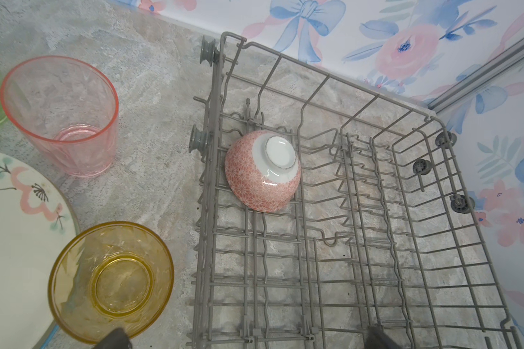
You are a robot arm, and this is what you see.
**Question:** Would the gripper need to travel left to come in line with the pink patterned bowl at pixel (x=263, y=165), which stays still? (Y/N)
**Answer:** N.

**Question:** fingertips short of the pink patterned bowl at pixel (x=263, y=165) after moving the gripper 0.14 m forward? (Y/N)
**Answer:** Y.

